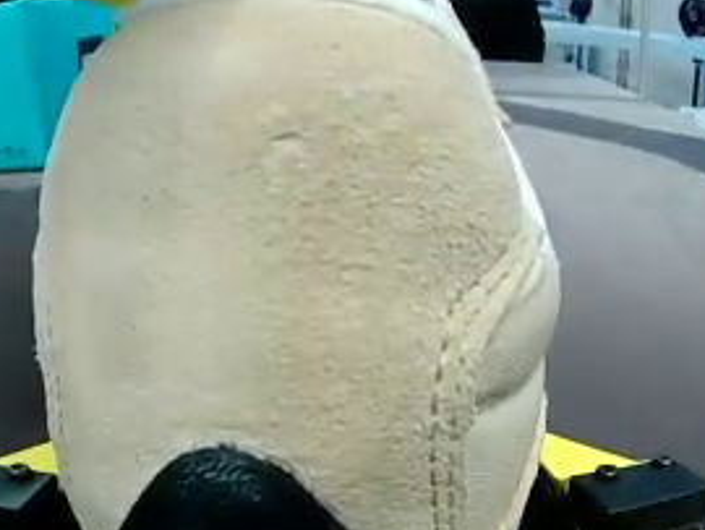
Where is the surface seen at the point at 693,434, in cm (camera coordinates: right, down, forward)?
(10.9, 5.6, 14.6)

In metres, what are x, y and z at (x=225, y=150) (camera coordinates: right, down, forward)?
(-0.013, -0.012, 0.055)

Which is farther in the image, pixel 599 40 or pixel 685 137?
pixel 599 40

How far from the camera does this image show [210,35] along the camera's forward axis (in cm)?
5.8

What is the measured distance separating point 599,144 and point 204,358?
464 millimetres

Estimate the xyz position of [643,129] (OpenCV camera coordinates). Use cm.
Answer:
(30.1, -13.3, 49.9)

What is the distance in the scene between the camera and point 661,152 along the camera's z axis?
0.424 meters

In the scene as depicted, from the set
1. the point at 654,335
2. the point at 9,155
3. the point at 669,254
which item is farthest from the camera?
the point at 9,155

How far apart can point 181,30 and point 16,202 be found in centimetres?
34.6

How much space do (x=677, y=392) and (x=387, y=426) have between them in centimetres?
15.8

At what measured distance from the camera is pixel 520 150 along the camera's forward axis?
0.422m

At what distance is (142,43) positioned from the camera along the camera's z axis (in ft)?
0.196

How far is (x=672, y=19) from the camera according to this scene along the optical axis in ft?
11.104

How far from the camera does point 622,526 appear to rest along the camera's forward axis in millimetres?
64

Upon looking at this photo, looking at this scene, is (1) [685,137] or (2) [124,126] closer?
(2) [124,126]

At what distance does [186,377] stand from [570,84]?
0.805 meters

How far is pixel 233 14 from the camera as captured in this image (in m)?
0.058

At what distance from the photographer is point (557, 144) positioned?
438 millimetres

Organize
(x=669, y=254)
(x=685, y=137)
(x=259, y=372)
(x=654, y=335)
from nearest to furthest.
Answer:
(x=259, y=372) < (x=654, y=335) < (x=669, y=254) < (x=685, y=137)

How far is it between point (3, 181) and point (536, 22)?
4.479 feet

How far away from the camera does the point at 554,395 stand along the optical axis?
0.170 m

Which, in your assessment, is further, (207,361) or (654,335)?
(654,335)

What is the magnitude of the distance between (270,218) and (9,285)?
237 mm
